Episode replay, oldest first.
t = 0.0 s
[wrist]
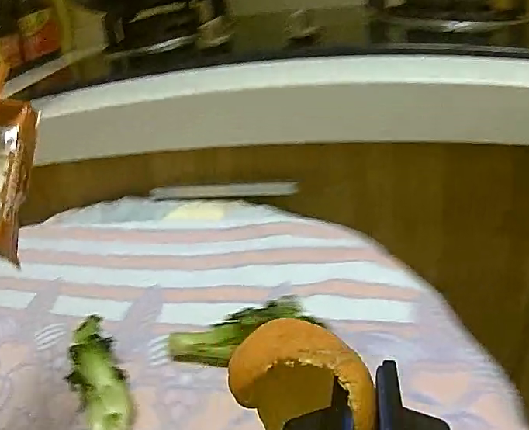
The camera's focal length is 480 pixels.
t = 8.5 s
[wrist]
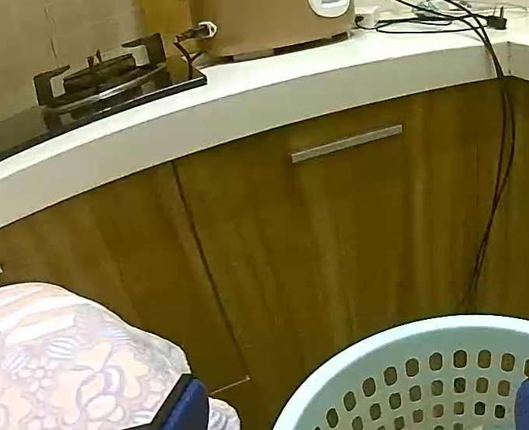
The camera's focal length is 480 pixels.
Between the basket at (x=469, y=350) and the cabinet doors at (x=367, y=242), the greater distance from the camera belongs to the cabinet doors.
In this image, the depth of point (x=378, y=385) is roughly 359 millimeters.
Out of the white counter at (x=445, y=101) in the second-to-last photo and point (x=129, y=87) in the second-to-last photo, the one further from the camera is point (x=129, y=87) in the second-to-last photo.
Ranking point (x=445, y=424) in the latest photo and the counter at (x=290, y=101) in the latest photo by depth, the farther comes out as the counter at (x=290, y=101) in the latest photo.
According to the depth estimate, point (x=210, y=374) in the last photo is 634 millimeters from the camera.
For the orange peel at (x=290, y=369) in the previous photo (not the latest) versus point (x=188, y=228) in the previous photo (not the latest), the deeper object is point (x=188, y=228) in the previous photo (not the latest).
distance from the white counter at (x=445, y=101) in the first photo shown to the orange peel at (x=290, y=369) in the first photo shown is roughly 287 millimeters
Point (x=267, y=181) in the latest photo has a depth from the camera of 547 millimeters.
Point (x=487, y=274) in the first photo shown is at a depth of 414 millimeters.
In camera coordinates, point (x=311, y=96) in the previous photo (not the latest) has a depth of 361 millimeters.
